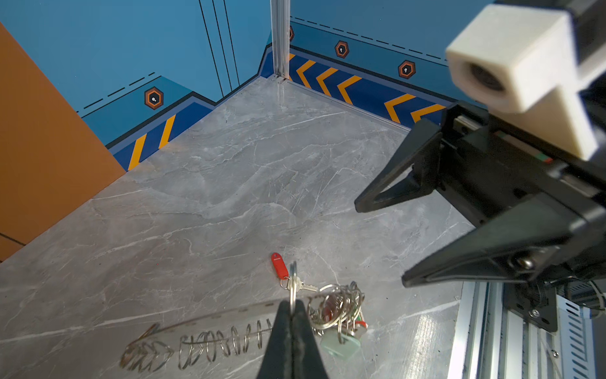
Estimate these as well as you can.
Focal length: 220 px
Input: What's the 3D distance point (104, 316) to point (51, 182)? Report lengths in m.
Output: 0.253 m
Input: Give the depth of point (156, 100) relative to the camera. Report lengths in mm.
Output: 484 mm
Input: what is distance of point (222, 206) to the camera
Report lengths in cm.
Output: 45.8 cm
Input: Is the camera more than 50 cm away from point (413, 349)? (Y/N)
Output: N
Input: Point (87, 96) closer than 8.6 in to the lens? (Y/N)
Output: N
